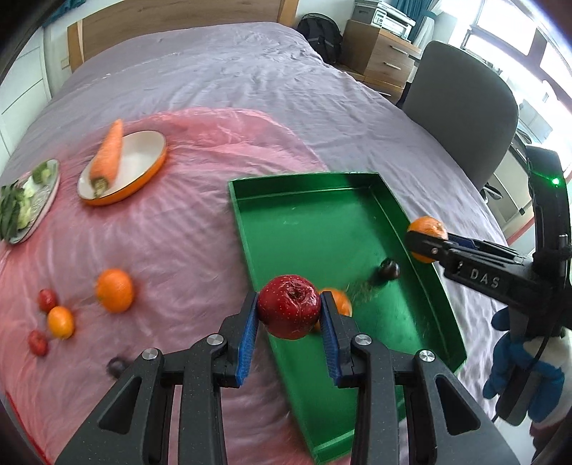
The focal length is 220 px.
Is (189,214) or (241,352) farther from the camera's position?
(189,214)

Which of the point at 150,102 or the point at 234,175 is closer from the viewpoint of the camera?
the point at 234,175

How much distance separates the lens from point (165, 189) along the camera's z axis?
25.4 centimetres

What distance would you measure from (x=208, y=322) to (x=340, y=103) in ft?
1.888

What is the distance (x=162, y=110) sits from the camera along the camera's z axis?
0.357 meters

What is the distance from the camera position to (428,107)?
19.31 inches

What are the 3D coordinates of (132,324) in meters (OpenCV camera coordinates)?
(-0.155, 0.083, 0.167)

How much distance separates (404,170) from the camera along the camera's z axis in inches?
14.57

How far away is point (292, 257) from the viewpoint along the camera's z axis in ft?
0.779

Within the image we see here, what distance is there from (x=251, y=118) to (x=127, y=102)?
389 millimetres

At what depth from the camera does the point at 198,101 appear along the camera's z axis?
1.279 ft

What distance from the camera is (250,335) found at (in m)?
0.090

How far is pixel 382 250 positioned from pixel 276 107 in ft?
1.211

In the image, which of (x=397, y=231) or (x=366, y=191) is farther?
(x=366, y=191)

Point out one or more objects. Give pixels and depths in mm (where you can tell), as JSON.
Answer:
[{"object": "red apple", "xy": [289, 310], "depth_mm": 97}, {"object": "grey chair", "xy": [461, 114]}, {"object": "carrot", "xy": [107, 157], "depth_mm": 223}, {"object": "dark plum", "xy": [389, 268], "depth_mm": 230}, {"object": "green tray", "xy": [307, 229], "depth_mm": 260}, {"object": "orange-rimmed dish", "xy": [139, 168], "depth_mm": 269}]

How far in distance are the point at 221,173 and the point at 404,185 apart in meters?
0.306

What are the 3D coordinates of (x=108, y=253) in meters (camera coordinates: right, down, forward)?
(-0.209, 0.014, 0.193)

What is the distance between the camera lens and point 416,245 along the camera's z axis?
0.543ft
